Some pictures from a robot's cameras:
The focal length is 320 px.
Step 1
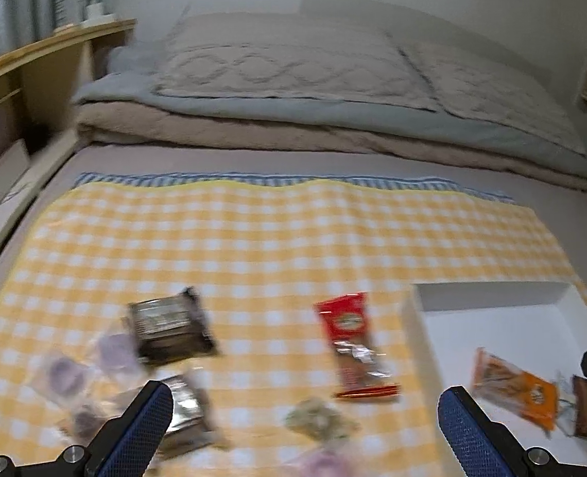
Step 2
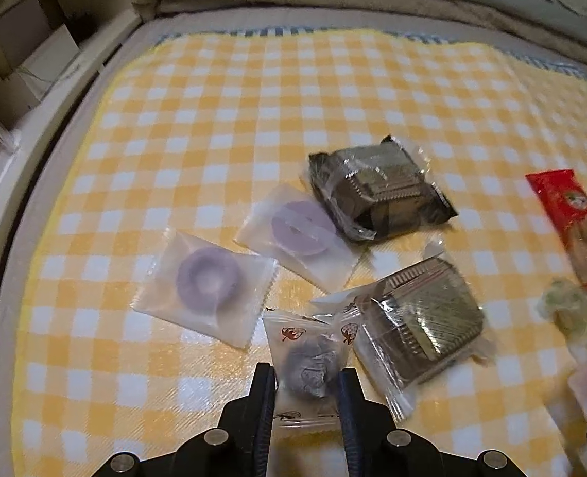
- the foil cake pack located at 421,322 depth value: 14.6 centimeters.
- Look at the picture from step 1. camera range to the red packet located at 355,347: 31.6 centimeters.
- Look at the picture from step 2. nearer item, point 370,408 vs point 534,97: Point 370,408.
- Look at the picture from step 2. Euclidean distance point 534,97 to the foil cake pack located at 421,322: 34.9 centimeters.
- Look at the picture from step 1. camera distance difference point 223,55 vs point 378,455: 48.9 centimeters.
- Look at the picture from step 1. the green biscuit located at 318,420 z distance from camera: 26.3 centimeters.
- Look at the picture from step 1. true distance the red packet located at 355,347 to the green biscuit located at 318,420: 8.5 centimeters.
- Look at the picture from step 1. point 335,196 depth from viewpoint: 53.2 centimeters.
